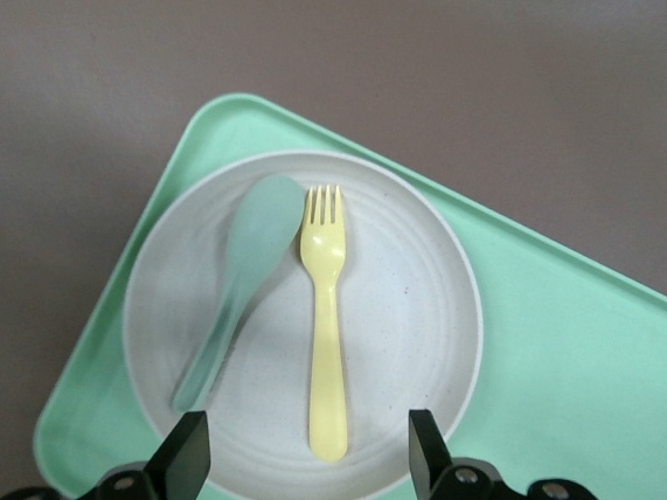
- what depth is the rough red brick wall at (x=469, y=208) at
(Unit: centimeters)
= not in the image
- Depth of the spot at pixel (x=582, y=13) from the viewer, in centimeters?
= 27
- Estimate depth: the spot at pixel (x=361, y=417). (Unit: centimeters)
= 26
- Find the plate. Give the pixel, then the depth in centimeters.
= (x=417, y=308), 26 cm
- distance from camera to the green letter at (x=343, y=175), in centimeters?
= green letter not visible
